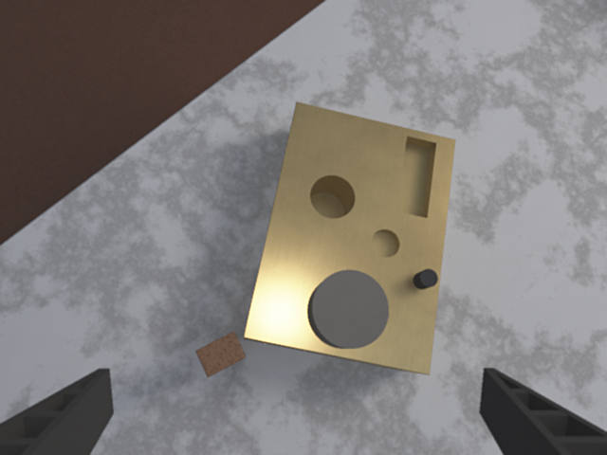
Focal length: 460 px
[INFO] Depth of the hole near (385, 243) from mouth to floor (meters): 0.009
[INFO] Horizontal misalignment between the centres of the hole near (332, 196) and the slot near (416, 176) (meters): 0.071
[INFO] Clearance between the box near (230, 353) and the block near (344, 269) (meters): 0.004
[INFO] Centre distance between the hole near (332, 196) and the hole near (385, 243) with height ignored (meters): 0.054
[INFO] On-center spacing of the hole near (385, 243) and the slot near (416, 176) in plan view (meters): 0.062
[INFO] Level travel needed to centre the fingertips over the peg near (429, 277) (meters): 0.129
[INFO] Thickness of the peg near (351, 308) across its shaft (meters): 0.052
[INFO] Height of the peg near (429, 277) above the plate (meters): 0.015
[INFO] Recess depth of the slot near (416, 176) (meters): 0.011
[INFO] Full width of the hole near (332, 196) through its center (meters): 0.035
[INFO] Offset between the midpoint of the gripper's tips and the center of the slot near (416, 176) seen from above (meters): 0.185
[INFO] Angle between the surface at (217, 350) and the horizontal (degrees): 0
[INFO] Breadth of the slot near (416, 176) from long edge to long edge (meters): 0.025
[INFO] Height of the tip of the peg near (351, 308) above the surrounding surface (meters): 0.028
